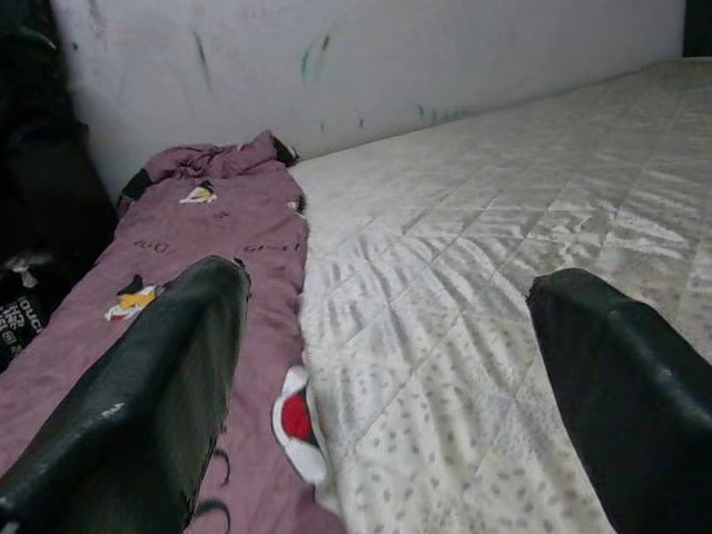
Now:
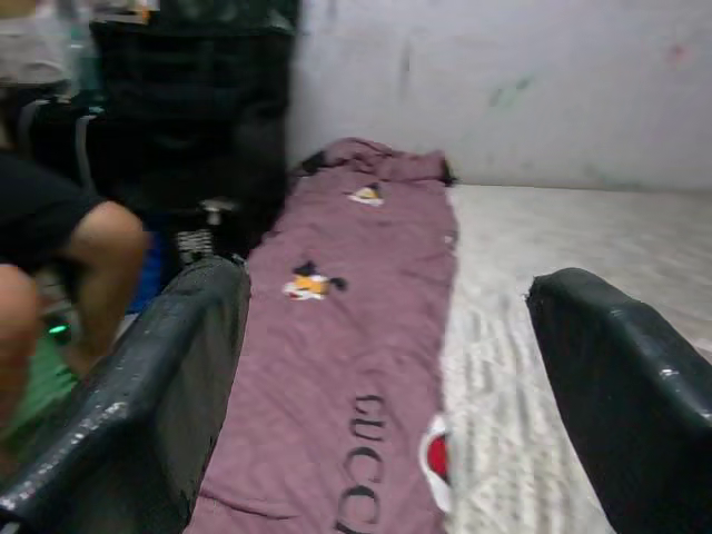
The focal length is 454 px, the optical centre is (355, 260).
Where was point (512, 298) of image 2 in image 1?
[369, 235]
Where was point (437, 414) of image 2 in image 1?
[291, 370]
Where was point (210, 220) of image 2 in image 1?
[26, 283]
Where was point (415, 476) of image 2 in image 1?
[271, 455]
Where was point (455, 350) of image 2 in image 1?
[316, 304]
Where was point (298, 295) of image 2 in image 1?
[124, 315]
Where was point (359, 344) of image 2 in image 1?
hidden
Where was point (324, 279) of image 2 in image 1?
[154, 289]
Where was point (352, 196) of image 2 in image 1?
[181, 200]
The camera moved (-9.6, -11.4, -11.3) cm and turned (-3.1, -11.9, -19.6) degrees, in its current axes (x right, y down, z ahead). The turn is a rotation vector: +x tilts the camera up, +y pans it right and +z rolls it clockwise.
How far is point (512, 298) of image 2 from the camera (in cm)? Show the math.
Same point in image 1: (369, 235)
Lens distortion: small
Without the rotation = (369, 235) rotated by (3.1, 11.9, 19.6) degrees = (476, 232)
Disparity in y = 232 - 298 = -66 px
Pixels from centre = 232 - 260 = -28 px
Depth = (focal length * move down - pixels from centre * move ahead) / disparity = (454 * (-11.4) - (-28) * (-11.3)) / (-66) = (-5175.6 - 316.4) / (-66) = -5492 / (-66) = 83.2 cm
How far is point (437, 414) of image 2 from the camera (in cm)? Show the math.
Same point in image 1: (291, 370)
Lens distortion: small
Without the rotation = (291, 370) rotated by (3.1, 11.9, 19.6) degrees = (356, 332)
Disparity in y = 332 - 414 = -82 px
Pixels from centre = 332 - 260 = 72 px
Depth = (focal length * move down - pixels from centre * move ahead) / disparity = (454 * (-11.4) - 72 * (-11.3)) / (-82) = (-5175.6 - (-813.6)) / (-82) = -4362 / (-82) = 53.2 cm
